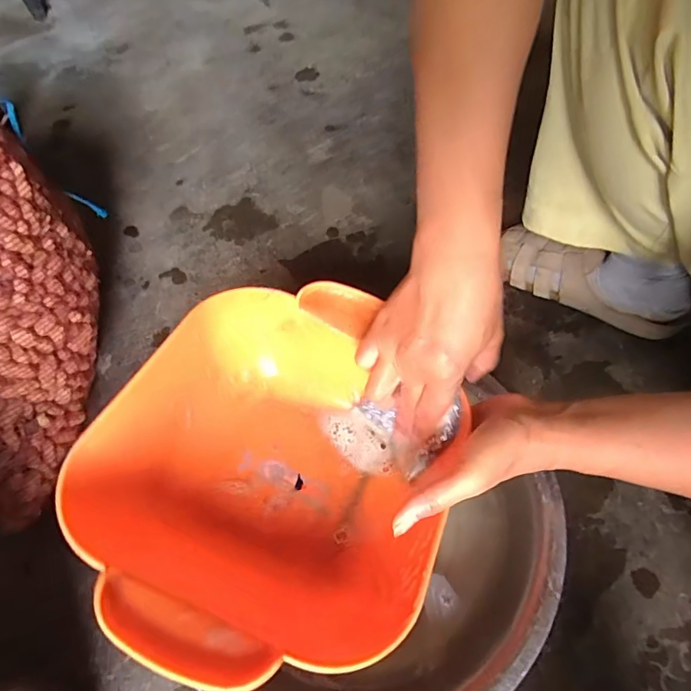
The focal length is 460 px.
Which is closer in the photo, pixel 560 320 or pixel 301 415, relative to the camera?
pixel 301 415

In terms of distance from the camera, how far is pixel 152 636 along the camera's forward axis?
22.1 cm

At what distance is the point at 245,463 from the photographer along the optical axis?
1.212 ft

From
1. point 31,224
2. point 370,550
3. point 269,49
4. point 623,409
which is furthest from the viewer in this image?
point 269,49

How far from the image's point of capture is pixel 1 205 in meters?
0.424

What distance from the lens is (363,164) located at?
74.8cm

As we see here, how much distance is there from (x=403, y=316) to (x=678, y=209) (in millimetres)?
214

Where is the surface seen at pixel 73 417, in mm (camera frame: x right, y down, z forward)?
(-287, 78, 496)

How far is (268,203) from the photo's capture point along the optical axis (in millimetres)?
713

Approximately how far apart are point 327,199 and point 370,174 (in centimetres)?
8.2

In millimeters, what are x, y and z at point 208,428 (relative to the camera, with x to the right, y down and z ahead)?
(-111, 69, 377)

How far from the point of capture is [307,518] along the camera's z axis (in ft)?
1.150

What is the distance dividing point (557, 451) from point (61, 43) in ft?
3.641

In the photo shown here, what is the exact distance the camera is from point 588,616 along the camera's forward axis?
0.425m

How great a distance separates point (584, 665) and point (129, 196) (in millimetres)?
830

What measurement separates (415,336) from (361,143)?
21.99 inches

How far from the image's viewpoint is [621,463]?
283 millimetres

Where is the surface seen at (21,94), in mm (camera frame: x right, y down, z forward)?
(-561, -431, 863)

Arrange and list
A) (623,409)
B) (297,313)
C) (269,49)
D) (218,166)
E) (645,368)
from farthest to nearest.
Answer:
(269,49) → (218,166) → (645,368) → (297,313) → (623,409)

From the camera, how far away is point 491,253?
29.5 centimetres

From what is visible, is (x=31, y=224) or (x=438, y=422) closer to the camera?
(x=438, y=422)

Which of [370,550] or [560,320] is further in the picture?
[560,320]

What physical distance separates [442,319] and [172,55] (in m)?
0.859
